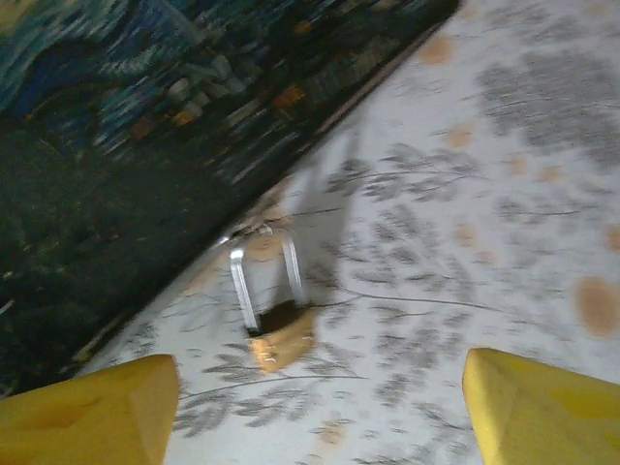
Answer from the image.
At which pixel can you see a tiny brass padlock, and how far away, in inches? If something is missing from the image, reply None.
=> (279, 336), 5.9 inches
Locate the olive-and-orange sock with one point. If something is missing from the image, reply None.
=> None
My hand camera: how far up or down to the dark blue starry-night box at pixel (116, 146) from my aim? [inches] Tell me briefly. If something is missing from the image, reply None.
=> That's 2.0 inches up, gripper frame.
